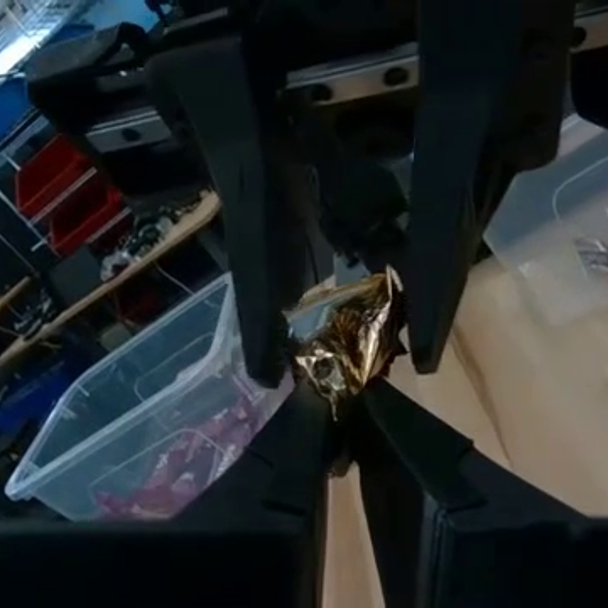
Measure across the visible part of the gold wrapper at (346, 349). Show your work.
Physical size ≈ 2.1 cm
Endpoints: (298, 366), (397, 333)
Size in pixels = sqrt((397 - 298)^2 + (366 - 333)^2) = 104 px
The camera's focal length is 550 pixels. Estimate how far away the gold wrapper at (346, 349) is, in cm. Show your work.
Distance = focal length * physical size / size in pixels = 550 * 2.1 / 104 = 11.1 cm
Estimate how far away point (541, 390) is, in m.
0.384
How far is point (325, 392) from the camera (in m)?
0.098
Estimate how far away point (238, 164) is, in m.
0.124
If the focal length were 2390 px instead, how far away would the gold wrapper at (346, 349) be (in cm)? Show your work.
Distance = focal length * physical size / size in pixels = 2390 * 2.1 / 104 = 48.3 cm
